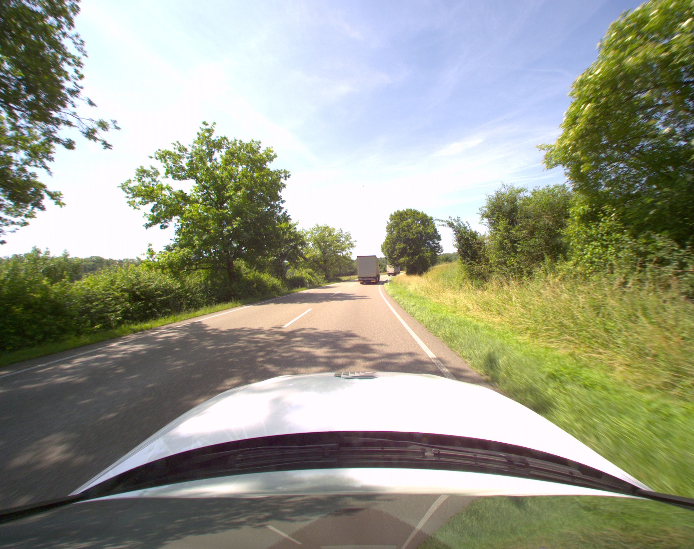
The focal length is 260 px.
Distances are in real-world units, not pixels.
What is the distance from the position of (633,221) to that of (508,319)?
11.1 feet

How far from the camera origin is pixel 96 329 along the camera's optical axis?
8280 mm

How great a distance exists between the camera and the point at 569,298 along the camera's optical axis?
20.0ft

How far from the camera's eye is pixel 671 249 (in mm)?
5203

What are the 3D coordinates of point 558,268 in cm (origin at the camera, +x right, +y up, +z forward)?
(696, 14, 876)

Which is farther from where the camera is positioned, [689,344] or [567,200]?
[567,200]

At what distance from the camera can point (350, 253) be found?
56.2 meters

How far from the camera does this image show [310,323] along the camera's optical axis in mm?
8230

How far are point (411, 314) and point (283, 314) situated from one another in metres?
4.96

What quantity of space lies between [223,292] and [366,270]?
2135cm

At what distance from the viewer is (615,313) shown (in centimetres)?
448

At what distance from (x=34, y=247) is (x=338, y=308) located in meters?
28.0

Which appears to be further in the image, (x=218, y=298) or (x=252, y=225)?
(x=252, y=225)

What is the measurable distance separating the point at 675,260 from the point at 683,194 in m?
1.38

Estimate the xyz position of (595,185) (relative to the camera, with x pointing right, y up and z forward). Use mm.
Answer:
(6940, 2451, 7413)

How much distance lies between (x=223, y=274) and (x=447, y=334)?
15.8 m

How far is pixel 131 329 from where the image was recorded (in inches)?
303

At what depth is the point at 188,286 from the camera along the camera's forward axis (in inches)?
505

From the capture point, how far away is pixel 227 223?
51.7ft

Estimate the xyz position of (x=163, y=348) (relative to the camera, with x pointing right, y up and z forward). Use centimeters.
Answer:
(-412, -162, 568)

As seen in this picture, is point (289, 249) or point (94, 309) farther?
point (289, 249)

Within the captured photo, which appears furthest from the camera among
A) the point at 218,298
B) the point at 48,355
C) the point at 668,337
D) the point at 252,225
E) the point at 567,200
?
the point at 252,225

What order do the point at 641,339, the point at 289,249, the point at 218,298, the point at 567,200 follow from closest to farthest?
the point at 641,339, the point at 567,200, the point at 218,298, the point at 289,249
